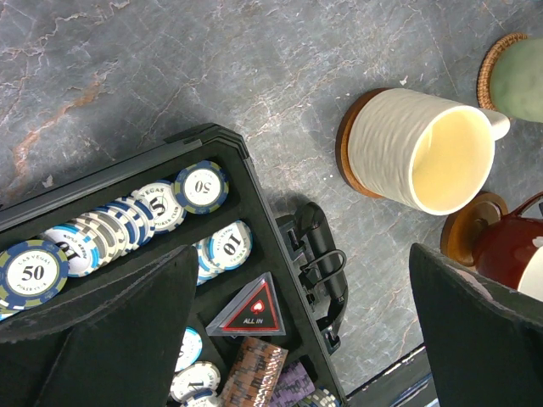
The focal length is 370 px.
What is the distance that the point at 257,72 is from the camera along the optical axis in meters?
0.30

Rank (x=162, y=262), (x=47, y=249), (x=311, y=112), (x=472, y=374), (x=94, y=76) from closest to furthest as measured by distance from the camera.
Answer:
(x=472, y=374) → (x=162, y=262) → (x=47, y=249) → (x=94, y=76) → (x=311, y=112)

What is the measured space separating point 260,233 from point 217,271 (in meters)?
0.04

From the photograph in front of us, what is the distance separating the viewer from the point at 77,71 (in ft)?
0.85

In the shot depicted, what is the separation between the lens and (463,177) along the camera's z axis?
1.018ft

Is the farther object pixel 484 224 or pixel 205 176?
pixel 484 224

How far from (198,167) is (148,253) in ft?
0.23

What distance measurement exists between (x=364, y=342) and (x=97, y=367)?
1.366 ft

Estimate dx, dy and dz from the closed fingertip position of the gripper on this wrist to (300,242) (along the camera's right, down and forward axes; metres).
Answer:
(0.013, 0.014, 0.165)

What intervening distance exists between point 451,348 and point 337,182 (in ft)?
0.87

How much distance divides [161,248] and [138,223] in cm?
2.4

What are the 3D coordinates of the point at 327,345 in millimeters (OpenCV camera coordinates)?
(55, 138, 353)

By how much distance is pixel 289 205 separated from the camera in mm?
348

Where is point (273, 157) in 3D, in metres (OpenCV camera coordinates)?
(0.003, -0.041, 0.327)

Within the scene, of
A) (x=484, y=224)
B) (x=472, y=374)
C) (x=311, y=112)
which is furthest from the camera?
(x=484, y=224)

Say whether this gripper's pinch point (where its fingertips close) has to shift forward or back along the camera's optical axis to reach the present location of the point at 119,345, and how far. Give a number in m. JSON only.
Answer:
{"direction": "back", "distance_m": 0.059}

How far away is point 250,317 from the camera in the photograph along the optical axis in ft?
1.02

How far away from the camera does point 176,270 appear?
12.7cm

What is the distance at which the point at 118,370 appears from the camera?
3.55 inches

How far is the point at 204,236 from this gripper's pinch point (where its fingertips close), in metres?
0.14

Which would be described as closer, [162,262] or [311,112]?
[162,262]

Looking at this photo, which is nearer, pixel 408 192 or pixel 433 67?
pixel 408 192

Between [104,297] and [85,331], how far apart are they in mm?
19

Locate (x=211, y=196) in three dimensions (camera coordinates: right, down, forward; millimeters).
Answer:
(-43, -5, 275)

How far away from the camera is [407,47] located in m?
0.34

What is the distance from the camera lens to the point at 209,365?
0.30 meters

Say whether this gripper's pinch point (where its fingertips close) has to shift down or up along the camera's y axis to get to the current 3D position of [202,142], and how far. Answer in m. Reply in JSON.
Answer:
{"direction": "up", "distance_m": 0.060}
